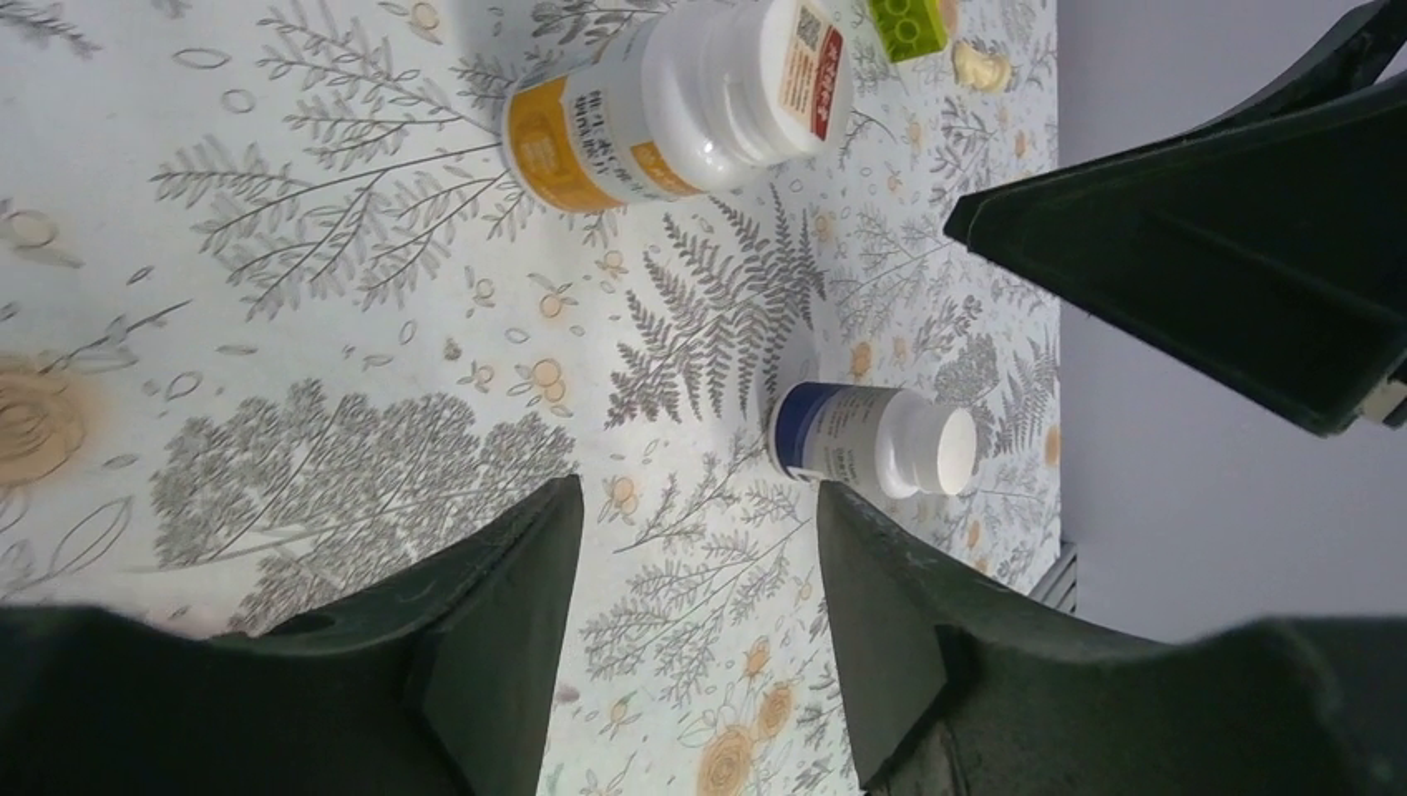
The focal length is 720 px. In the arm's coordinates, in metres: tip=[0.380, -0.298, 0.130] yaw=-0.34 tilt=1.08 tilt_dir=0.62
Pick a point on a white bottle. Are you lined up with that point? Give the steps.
White bottle: pixel (710, 95)
Going straight down, the gripper lands at: (433, 446)
Error right in the image ~ 0.026 m
Error up in the image ~ 0.093 m
Image right, in the arm's axes = (cos(yaw), sin(yaw)) = (cos(-0.34), sin(-0.34)) = (0.943, -0.333)
Image up, in the arm's axes = (-sin(yaw), cos(yaw)) = (0.333, 0.943)
Move = error right * image right + error up * image up = 0.026 * (0.943, -0.333) + 0.093 * (0.333, 0.943) = (0.055, 0.079) m
Goal = tip + move = (0.380, -0.298) + (0.055, 0.079) = (0.435, -0.219) m
Length of the move = sqrt(0.055**2 + 0.079**2) = 0.096 m
Lined up (within 0.02 m)? 0.096 >= 0.02, so no
